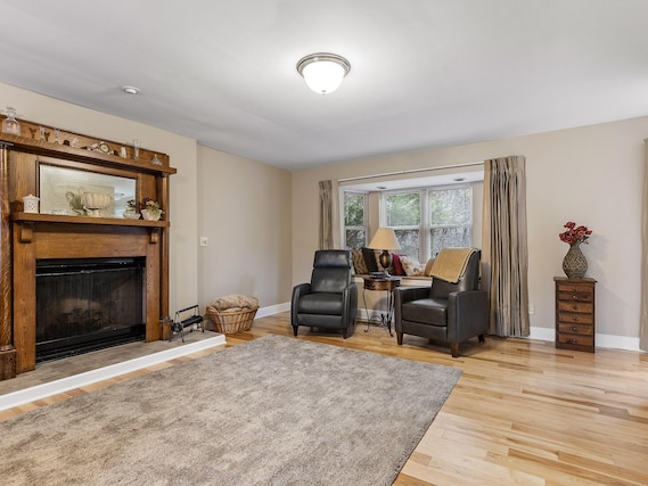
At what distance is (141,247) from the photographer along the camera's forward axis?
3.60 metres

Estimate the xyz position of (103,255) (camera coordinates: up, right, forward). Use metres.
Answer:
(-0.12, -2.11, 3.29)

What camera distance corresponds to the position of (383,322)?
4.81 m

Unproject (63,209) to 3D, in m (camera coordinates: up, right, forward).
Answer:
(0.29, -2.31, 3.07)

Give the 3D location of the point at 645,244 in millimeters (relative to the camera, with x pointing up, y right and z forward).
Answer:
(-12, 3224, 3382)

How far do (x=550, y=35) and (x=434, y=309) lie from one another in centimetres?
237

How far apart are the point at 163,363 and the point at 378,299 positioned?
300 centimetres

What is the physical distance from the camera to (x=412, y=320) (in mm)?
3611

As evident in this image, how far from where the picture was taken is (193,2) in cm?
183

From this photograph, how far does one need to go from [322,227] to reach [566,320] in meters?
3.42

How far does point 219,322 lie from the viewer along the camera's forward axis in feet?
14.0

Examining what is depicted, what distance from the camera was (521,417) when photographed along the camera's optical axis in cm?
214

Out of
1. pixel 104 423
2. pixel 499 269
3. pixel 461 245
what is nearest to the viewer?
pixel 104 423

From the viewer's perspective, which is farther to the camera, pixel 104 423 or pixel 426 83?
pixel 426 83

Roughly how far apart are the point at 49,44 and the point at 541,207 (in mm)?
4714

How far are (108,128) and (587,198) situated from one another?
5064 millimetres

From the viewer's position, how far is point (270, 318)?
531cm

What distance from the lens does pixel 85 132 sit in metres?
3.26

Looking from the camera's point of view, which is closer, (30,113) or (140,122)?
(30,113)

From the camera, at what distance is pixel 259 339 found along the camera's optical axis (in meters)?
4.01

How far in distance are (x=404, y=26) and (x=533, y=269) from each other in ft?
10.6

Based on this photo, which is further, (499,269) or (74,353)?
(499,269)

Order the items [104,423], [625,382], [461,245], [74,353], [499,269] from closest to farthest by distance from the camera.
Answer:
[104,423]
[625,382]
[74,353]
[499,269]
[461,245]
